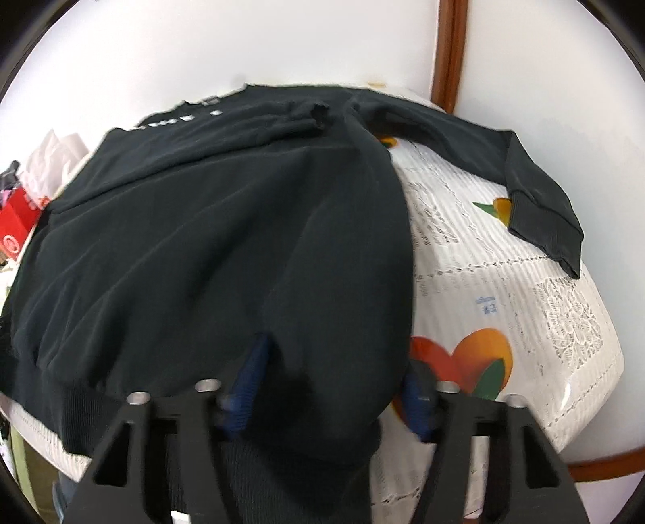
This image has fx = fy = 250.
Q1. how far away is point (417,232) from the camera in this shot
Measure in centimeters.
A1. around 16.2 cm

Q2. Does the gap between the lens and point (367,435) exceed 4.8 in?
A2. no

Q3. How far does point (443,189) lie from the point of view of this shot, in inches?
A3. around 7.6 in

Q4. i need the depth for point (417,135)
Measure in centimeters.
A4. around 23.4 cm

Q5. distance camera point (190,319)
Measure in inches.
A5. around 4.7 in

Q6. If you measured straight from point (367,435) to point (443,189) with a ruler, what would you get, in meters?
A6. around 0.196 m

